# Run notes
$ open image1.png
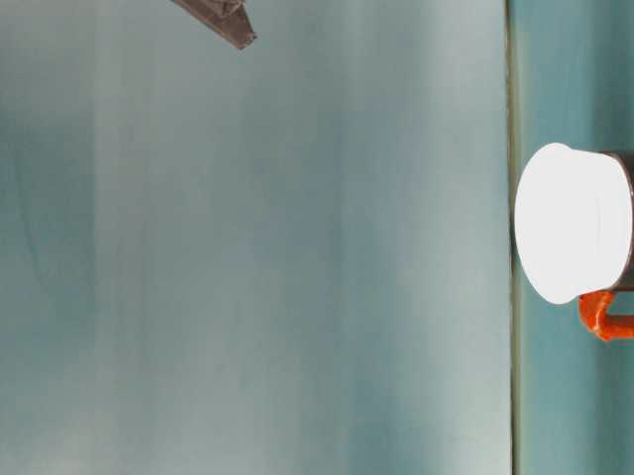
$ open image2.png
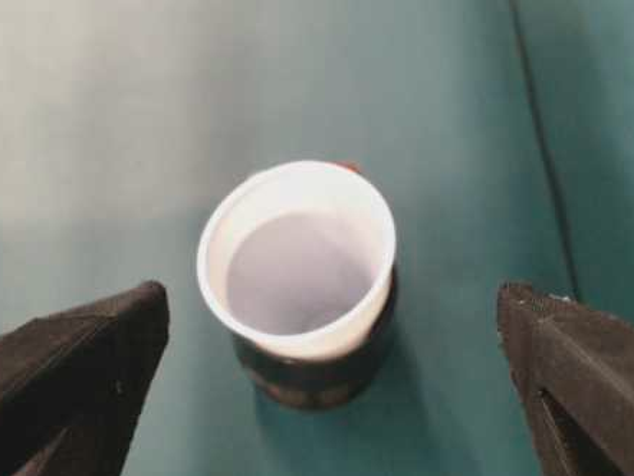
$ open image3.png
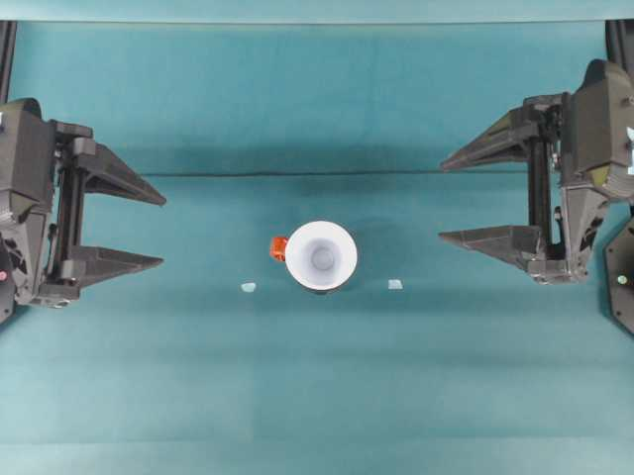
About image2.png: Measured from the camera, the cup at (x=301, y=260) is 40.0 cm away.
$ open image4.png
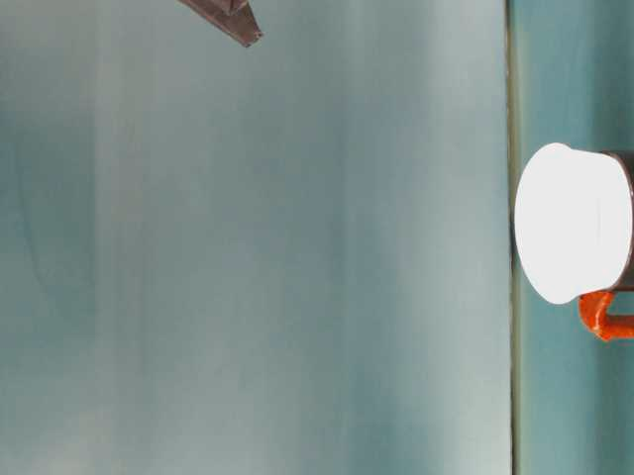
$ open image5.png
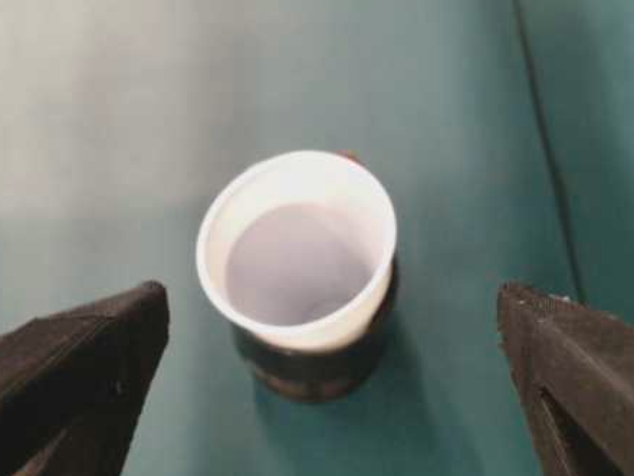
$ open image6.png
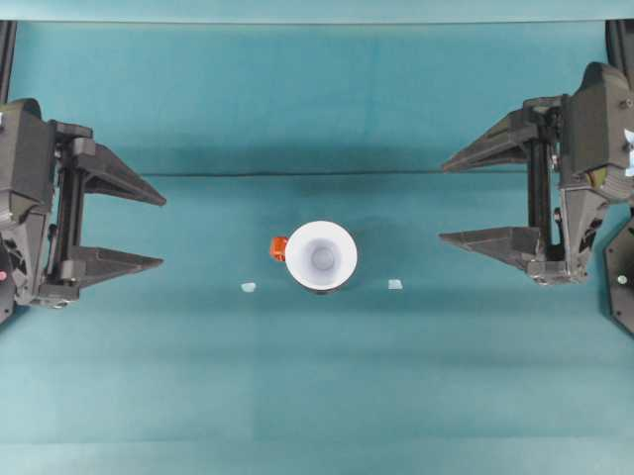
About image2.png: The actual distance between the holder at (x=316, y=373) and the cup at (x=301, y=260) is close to 5.8 cm.
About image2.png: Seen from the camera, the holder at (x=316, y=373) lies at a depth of 36.4 cm.
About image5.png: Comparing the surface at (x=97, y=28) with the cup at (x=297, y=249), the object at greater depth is the surface at (x=97, y=28).
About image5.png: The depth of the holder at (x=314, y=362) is 36.3 cm.
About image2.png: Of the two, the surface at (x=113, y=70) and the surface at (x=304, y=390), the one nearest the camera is the surface at (x=304, y=390).
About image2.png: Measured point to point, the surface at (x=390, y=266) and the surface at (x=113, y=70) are 24.6 cm apart.
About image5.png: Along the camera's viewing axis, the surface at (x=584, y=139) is 47.5 cm out.
